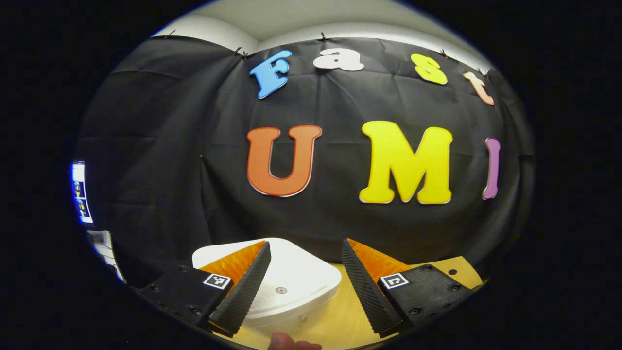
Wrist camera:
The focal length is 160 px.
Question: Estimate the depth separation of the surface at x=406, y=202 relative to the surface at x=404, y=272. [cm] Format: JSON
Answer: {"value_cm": 36.7}

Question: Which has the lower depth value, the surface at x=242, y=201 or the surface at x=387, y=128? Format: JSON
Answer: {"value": "surface at x=387, y=128"}

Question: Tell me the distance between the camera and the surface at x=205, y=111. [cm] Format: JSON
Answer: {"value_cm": 60.5}

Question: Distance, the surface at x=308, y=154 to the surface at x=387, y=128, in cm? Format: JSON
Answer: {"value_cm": 28.6}

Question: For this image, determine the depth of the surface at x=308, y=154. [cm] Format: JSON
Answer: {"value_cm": 52.1}

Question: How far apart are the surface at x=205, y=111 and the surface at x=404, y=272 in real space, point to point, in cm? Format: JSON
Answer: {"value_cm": 93.9}

